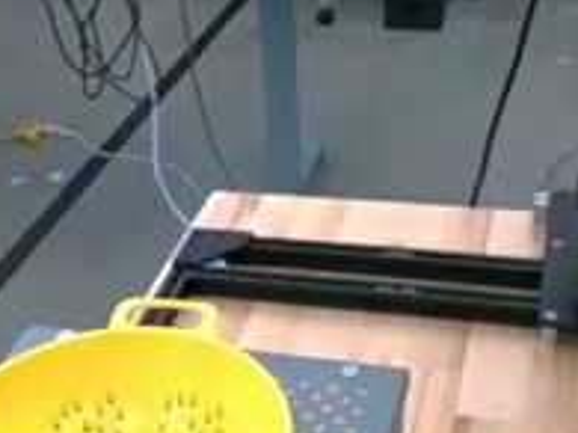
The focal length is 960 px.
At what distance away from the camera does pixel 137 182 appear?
287.7 centimetres

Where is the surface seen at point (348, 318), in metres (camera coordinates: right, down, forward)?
(0.048, 0.088, 0.813)

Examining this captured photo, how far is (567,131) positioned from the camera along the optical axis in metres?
2.977

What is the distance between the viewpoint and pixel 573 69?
3.365 meters

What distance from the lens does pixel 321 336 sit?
79.0 cm

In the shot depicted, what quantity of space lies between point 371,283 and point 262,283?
3.73 inches

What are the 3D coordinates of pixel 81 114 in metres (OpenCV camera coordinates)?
(-0.715, -0.343, 3.310)

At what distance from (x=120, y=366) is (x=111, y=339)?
13mm

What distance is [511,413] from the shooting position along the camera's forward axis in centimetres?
69.9

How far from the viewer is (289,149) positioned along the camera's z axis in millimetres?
2595

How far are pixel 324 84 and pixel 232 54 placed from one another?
464 mm

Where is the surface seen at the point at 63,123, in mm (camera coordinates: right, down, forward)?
(-764, -308, 3251)

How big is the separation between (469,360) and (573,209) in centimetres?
21.2

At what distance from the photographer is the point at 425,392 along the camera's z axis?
72.4cm

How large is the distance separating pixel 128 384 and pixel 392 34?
338.5 cm

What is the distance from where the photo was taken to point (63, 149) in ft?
10.215

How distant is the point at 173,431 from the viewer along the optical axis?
0.439 metres
